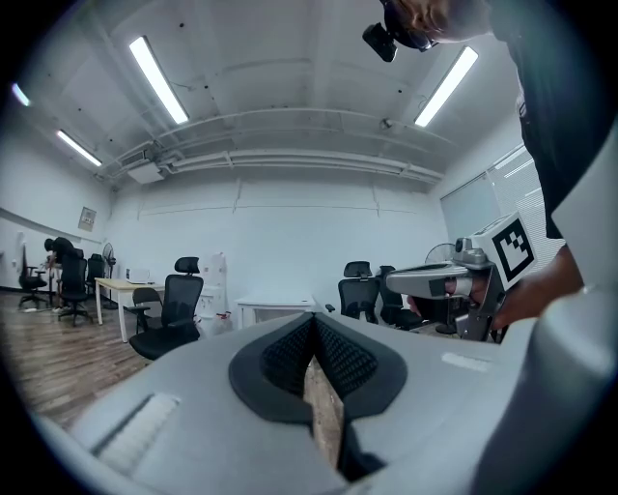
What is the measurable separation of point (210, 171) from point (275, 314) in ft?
9.349

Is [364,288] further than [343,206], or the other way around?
[343,206]

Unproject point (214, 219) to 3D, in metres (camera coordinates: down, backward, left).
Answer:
(-0.417, -2.159, 1.574)

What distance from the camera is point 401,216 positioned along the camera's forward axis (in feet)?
7.976

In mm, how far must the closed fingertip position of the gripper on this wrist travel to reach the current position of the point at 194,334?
1572

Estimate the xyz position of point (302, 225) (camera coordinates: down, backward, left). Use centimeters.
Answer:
(-29.9, -224.1, 10.7)

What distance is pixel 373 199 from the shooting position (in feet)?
8.025

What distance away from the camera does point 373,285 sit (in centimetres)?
152.8

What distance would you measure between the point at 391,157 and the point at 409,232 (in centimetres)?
156.8

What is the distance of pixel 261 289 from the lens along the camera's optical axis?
6.635 feet

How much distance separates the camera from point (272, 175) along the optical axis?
2.394 metres

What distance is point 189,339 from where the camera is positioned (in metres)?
0.865

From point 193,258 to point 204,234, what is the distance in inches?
39.02

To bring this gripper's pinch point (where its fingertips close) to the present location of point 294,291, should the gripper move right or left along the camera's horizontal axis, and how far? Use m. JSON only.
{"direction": "left", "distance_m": 0.220}

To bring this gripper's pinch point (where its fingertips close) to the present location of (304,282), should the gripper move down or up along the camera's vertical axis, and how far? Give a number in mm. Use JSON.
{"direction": "down", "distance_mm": 498}

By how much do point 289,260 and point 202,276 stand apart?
1.281 metres

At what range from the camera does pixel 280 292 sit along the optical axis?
203.5 centimetres

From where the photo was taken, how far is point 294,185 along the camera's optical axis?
238.0cm

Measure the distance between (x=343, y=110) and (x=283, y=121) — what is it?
3.907 feet

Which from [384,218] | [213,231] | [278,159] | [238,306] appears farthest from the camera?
[384,218]

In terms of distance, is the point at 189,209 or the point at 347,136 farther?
the point at 347,136

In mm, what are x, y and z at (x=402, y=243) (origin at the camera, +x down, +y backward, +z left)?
(-33, -2323, -1634)

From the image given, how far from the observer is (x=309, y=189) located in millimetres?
2381

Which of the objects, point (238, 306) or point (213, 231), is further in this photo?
point (213, 231)

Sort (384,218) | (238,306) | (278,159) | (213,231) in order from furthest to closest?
(384,218) > (213,231) > (278,159) > (238,306)

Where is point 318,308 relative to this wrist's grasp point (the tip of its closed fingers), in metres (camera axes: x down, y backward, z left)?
(0.884, -1.921, -0.117)

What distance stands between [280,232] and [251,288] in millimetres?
946
